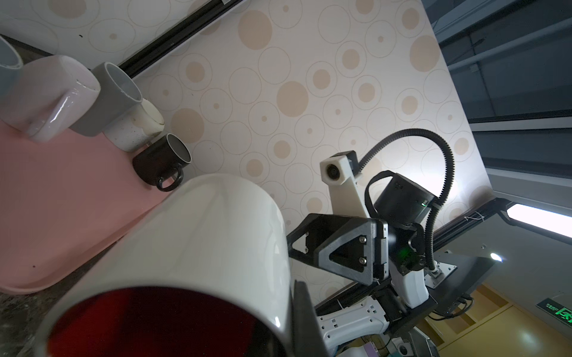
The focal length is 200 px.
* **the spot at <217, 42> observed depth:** 24.2 inches
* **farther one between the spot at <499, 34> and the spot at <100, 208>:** the spot at <499, 34>
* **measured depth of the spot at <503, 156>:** 85.6 inches
